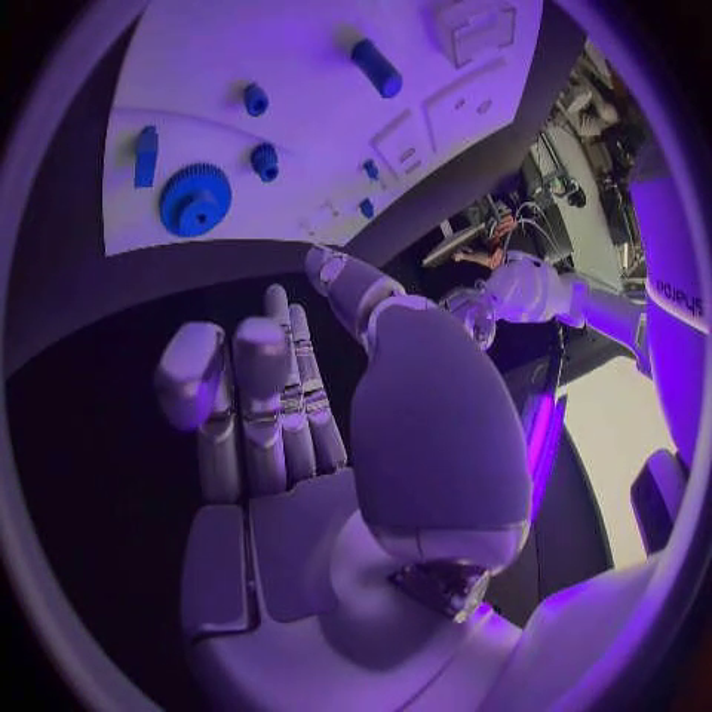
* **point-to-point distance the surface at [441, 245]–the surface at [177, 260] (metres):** 1.672
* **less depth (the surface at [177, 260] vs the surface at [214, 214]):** surface at [214, 214]
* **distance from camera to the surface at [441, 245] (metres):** 1.416
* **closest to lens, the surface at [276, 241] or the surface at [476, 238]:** surface at [276, 241]
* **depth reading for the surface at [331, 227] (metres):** 0.311
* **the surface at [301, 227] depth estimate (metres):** 0.264
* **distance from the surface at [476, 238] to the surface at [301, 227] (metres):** 1.554
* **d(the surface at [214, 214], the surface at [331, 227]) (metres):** 0.216
